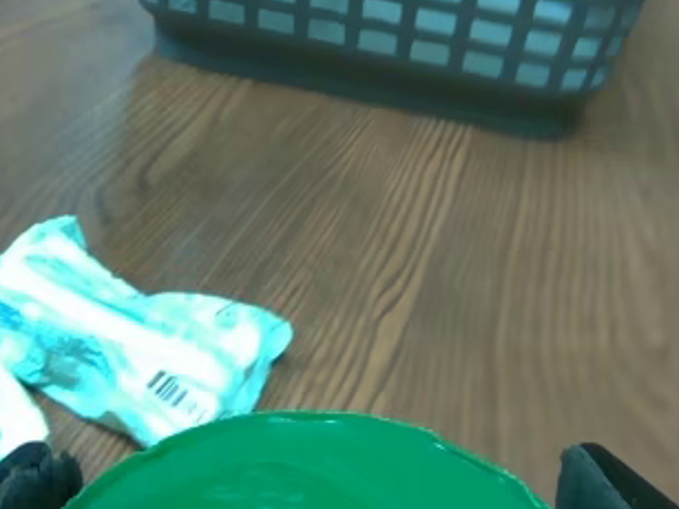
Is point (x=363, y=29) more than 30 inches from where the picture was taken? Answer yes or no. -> No
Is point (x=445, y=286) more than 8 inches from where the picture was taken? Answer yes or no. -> Yes
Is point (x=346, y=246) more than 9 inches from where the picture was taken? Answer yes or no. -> Yes
